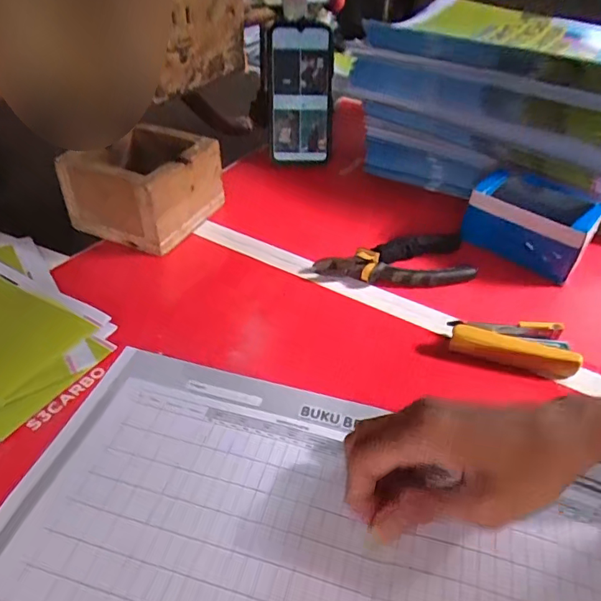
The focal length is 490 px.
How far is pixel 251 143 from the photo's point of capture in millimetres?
661

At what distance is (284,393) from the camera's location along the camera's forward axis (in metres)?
0.366

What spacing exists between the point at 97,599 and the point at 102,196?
35.3cm

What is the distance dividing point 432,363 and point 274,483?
0.169 m

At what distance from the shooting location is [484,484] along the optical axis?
25.5 centimetres

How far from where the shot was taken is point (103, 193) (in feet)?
1.564

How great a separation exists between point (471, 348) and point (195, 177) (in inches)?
12.50

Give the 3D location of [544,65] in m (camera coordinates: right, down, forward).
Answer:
(0.252, -0.243, 0.504)

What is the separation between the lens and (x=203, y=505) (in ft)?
0.979

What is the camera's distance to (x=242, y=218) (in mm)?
675

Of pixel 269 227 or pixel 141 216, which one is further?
pixel 269 227

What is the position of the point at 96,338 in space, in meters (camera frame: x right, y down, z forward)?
(-0.164, 0.031, 0.392)

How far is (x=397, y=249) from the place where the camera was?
0.496 m

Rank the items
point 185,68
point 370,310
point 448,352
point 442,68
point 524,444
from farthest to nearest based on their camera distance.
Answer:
point 442,68
point 370,310
point 448,352
point 185,68
point 524,444

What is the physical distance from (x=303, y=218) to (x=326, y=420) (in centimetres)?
35.7

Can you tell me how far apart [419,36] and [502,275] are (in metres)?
0.330

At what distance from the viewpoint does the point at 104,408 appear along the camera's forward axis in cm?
35.3

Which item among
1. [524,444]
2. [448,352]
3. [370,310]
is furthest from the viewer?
[370,310]

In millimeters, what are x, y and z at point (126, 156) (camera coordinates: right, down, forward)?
(-196, -163, 550)

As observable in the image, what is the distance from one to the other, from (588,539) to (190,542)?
0.772ft

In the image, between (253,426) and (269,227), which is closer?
(253,426)

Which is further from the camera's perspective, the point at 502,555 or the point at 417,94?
the point at 417,94

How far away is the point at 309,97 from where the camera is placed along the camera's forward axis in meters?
0.641
